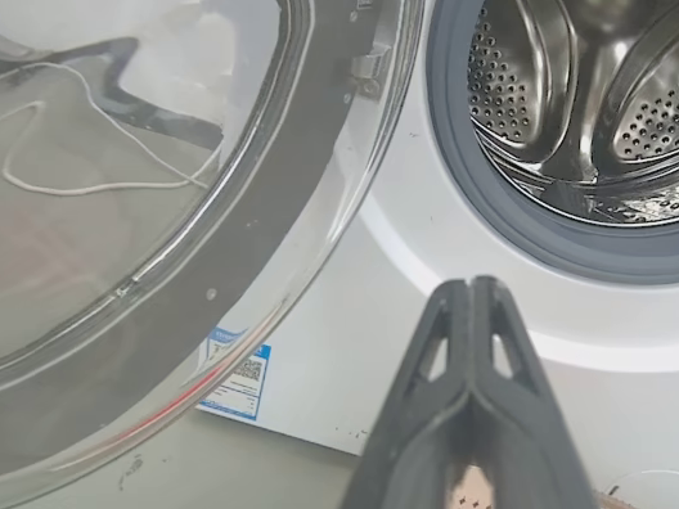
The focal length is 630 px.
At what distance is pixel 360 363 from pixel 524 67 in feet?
1.491

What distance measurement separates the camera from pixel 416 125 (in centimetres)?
48.4

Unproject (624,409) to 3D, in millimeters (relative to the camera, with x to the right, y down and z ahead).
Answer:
(264, 147, 553)

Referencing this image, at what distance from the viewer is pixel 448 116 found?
47.6cm

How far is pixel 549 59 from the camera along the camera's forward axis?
2.577 ft

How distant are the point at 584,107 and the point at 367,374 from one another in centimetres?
48.3

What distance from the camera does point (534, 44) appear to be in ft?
2.555

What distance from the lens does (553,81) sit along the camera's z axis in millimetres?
799

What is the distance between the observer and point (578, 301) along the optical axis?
20.61 inches

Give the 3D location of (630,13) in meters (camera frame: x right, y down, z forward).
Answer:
(0.359, -0.305, 0.734)

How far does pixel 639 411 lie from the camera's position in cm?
54.9

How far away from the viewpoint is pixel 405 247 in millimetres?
540

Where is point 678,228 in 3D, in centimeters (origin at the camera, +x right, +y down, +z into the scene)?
(28.9, -2.3, 49.9)

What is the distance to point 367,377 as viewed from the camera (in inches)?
24.07
